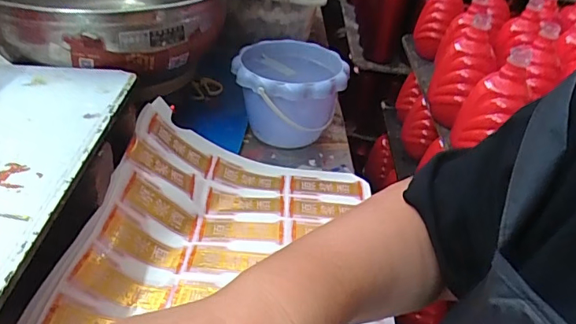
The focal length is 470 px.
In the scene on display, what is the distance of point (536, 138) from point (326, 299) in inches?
5.65

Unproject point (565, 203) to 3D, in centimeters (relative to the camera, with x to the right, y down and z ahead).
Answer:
(13.4, 2.0, 22.9)

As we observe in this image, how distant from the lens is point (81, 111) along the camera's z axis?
0.462m

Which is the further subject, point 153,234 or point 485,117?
point 485,117

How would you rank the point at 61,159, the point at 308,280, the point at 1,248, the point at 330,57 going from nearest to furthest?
the point at 308,280 < the point at 1,248 < the point at 61,159 < the point at 330,57

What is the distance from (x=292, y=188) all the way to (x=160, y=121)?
181mm

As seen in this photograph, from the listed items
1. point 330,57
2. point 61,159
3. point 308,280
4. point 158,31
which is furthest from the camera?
point 330,57

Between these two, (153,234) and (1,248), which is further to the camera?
(153,234)

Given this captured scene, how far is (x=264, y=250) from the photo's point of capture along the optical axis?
51.3cm

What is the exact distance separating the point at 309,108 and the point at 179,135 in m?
0.170

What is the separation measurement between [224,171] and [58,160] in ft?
0.768

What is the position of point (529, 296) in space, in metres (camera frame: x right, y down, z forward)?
(0.111, 0.062, 0.218)

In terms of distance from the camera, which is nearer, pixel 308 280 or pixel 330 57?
pixel 308 280

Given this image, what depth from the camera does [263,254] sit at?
505 millimetres

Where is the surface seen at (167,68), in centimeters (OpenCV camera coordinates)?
(-15.0, -11.6, 59.0)

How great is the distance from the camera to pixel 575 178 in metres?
0.231

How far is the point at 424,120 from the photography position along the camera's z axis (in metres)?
0.971

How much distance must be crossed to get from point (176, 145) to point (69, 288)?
21.1 cm

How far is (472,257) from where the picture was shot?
0.320 m

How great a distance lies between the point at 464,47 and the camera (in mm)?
706

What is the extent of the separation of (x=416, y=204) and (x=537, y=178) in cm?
11.1

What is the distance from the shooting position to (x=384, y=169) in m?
1.231

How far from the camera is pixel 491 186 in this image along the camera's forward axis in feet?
1.010
